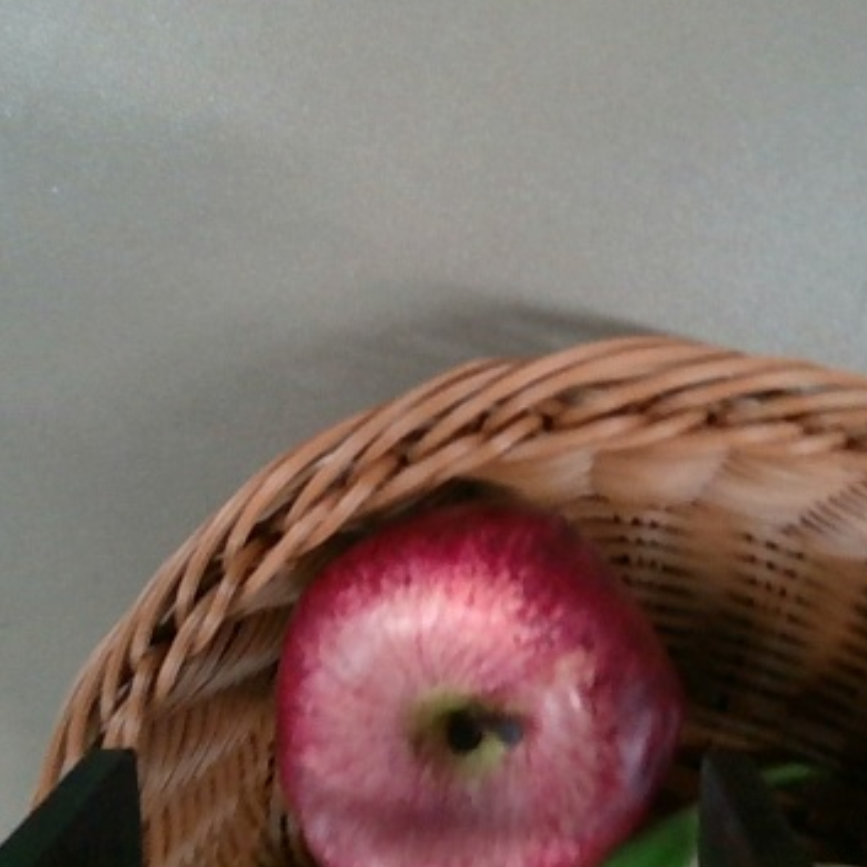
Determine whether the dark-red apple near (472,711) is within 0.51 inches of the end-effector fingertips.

No

